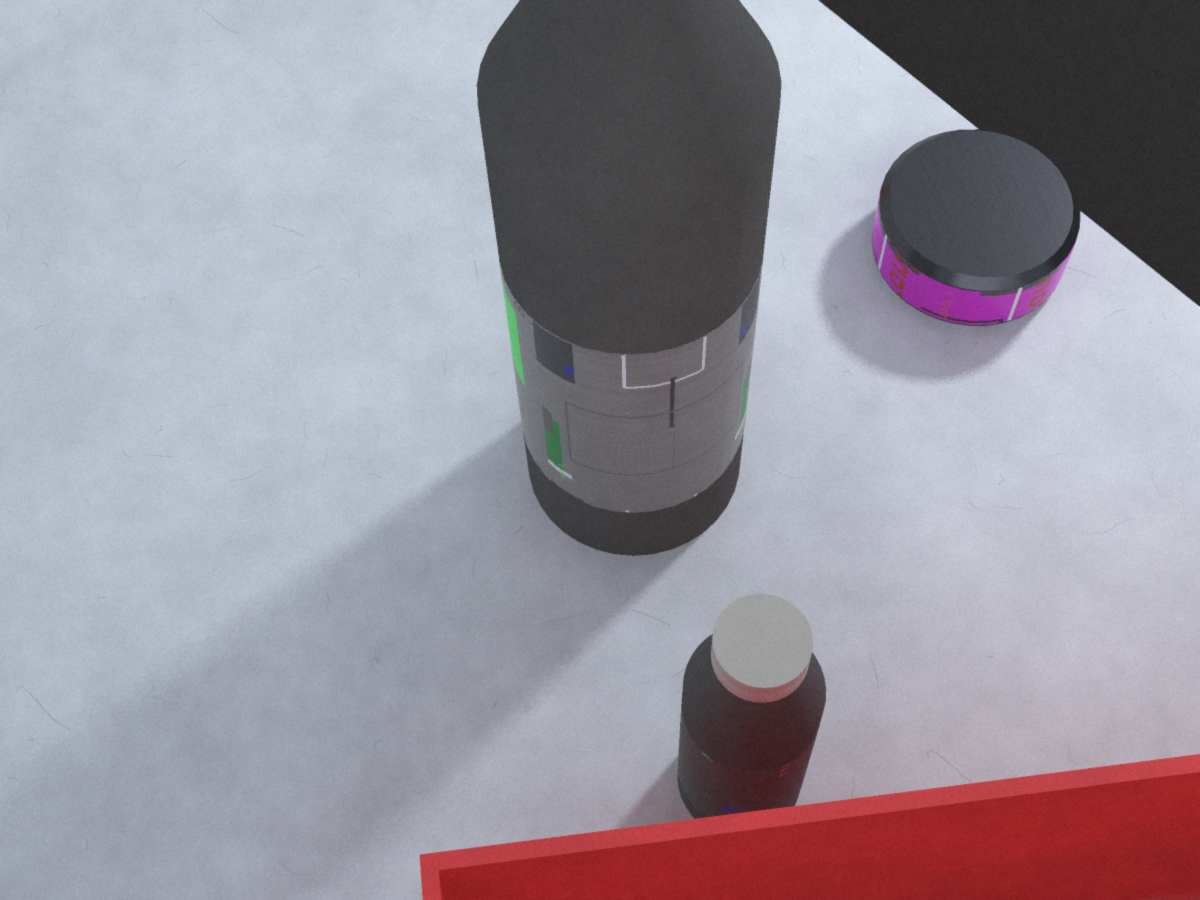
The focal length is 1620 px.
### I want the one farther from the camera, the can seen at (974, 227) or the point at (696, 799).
the can seen at (974, 227)

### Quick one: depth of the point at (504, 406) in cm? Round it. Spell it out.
sixty-nine centimetres

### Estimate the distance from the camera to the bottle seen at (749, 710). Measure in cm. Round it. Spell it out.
fifty centimetres

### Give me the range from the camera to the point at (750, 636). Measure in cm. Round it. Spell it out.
forty-eight centimetres

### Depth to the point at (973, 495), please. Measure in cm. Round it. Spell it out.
sixty-six centimetres

